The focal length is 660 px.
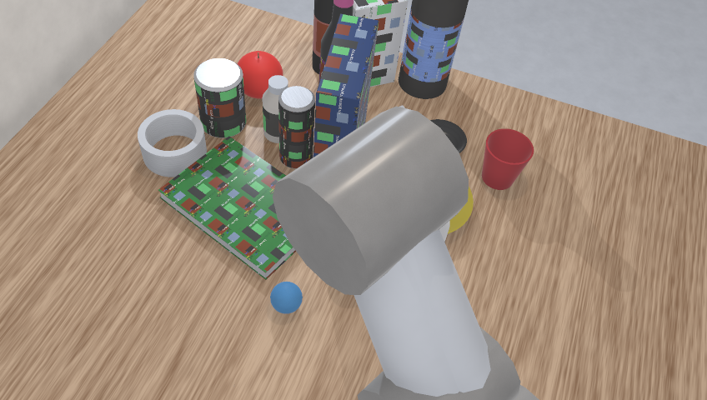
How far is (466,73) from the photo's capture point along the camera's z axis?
121.1 centimetres

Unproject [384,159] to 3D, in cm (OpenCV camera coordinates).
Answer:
(2.3, -3.0, 48.5)

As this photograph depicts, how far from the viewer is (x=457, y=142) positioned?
1.095 metres

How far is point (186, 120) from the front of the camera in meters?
1.031

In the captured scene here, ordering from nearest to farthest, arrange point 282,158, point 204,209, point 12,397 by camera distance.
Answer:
1. point 12,397
2. point 204,209
3. point 282,158

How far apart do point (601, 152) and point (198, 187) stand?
2.195 ft

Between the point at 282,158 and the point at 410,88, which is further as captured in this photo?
the point at 410,88

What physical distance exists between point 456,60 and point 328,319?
1.704 m

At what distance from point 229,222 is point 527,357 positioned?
45.1cm

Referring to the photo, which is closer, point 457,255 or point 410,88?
point 457,255

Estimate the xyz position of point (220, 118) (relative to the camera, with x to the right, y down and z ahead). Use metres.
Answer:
(-0.208, -0.127, 1.029)

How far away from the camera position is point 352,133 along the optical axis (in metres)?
0.526

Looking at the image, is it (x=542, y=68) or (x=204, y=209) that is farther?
(x=542, y=68)

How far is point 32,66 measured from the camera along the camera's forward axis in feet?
3.492

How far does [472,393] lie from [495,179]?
1.624 ft

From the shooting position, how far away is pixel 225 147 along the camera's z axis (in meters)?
1.031

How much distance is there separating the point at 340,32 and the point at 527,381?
52.8 centimetres

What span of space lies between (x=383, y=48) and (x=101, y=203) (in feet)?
1.691

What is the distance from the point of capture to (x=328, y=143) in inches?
35.55

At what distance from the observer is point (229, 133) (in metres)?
1.060

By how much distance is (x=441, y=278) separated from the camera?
53.7cm

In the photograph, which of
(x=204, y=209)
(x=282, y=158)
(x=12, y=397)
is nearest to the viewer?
(x=12, y=397)

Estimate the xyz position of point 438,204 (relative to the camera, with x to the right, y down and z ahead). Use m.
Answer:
(0.064, 0.003, 0.501)
